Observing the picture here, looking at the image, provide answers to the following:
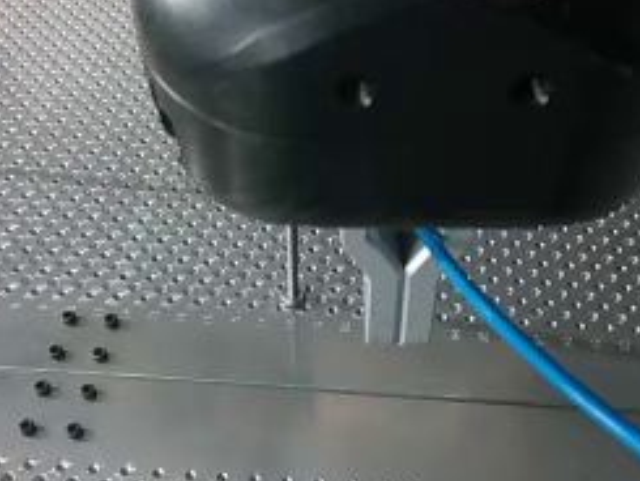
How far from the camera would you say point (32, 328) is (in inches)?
22.43

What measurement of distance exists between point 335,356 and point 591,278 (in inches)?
8.32

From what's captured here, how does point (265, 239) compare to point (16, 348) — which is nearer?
point (16, 348)

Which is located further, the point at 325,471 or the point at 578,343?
the point at 578,343

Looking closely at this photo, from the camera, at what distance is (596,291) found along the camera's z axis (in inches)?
23.47

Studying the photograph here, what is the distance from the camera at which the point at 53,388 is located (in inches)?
21.02

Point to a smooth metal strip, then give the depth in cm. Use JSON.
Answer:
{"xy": [299, 403], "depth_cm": 52.6}

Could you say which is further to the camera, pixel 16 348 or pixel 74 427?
pixel 16 348

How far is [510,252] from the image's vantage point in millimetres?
625

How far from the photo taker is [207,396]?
1.740 feet

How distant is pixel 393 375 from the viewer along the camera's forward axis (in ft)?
1.78

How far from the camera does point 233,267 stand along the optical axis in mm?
612

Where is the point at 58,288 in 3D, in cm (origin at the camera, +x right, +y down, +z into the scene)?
(-19.4, 3.6, 59.5)

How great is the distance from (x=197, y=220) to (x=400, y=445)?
0.26 metres

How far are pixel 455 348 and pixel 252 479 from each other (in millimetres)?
171

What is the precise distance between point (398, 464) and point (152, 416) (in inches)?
6.40

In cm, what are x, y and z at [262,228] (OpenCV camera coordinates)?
(-4.6, -0.9, 64.4)

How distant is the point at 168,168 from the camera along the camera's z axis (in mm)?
692

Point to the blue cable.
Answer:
(583,403)
